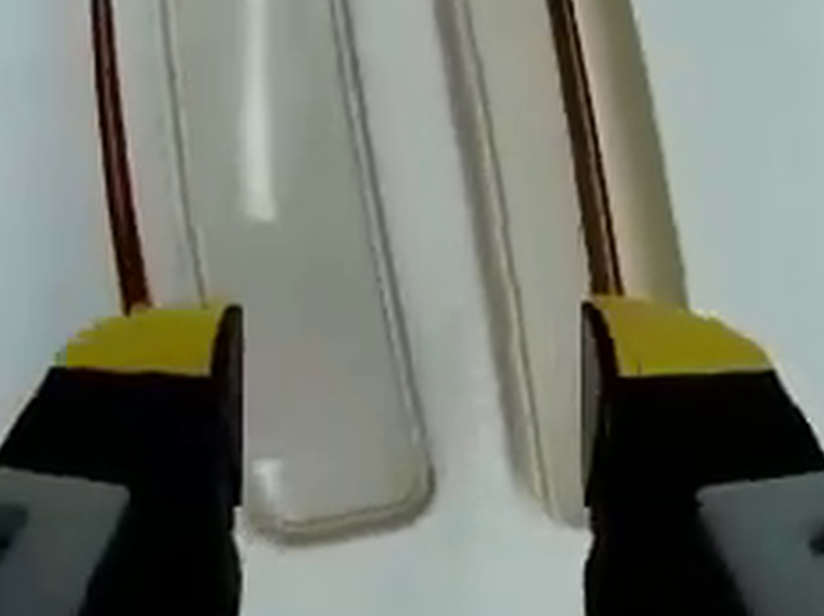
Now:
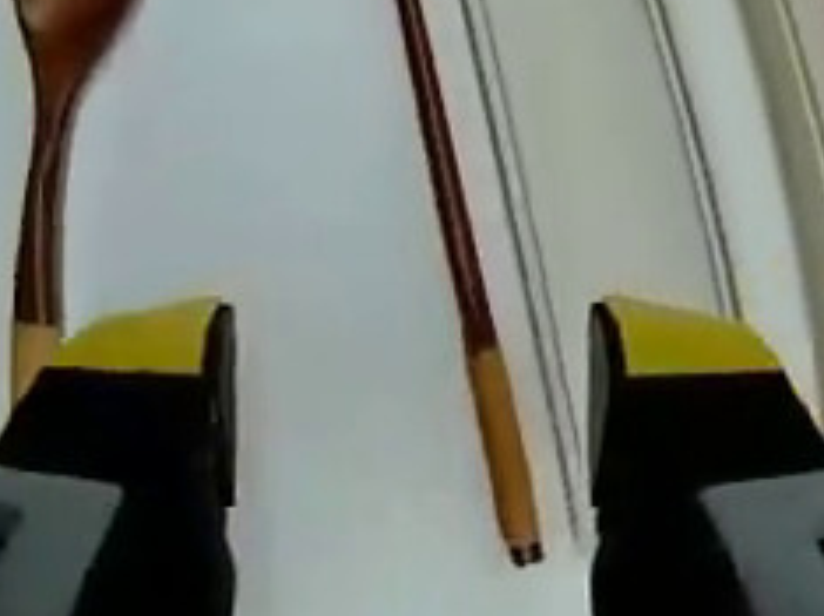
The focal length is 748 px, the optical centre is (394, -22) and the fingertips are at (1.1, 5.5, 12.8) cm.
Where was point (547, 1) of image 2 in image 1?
out of view
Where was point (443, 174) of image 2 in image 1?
[111, 144]
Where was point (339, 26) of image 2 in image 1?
out of view
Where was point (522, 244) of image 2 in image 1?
[184, 221]
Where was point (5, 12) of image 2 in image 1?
out of view
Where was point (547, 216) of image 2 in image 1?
[212, 197]
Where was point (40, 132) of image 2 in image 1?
out of view
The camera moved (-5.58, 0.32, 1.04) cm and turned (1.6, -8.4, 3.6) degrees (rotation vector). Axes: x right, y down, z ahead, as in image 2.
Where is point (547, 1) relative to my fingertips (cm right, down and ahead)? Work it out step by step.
In image 1: out of view, so can't triangulate
Estimated depth ~ 20.2 cm
Right of the camera = (x - centre x) * depth / focal length = (547 - 394) * 20.2 / 748 = 4.1 cm
Down from the camera = (y - centre y) * depth / focal length = (1 - (-22)) * 20.2 / 748 = 0.6 cm
From the fingertips = (right, down, depth) - fingertips = (4.1, 0.6, 20.2) - (1.1, 5.5, 12.8) = (3.0, -4.9, 7.4) cm
Would closing now pinch that exact spot? no
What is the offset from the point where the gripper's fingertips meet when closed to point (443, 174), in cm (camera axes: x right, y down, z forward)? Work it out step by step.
In image 1: (111, 144)
Lens distortion: too large to triangulate
Estimated depth ~ 18.2 cm
Right of the camera = (x - centre x) * depth / focal length = (443 - 394) * 18.2 / 748 = 1.2 cm
Down from the camera = (y - centre y) * depth / focal length = (174 - (-22)) * 18.2 / 748 = 4.8 cm
From the fingertips = (right, down, depth) - fingertips = (1.2, 4.8, 18.2) - (1.1, 5.5, 12.8) = (0.1, -0.7, 5.4) cm
Would closing now pinch that exact spot? no
